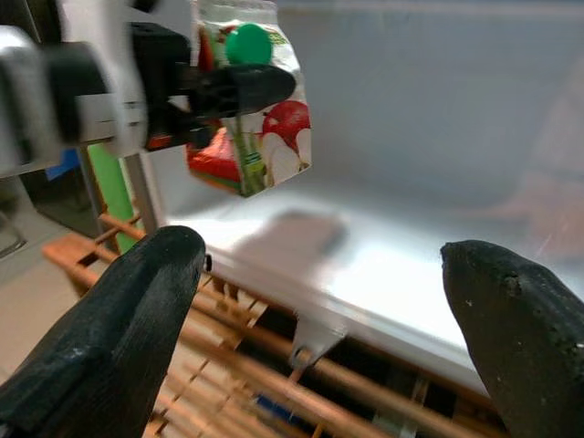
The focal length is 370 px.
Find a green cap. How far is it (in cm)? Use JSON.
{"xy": [248, 46], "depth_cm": 21.9}
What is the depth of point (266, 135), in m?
0.241
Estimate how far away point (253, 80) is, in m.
0.209
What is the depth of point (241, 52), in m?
0.215
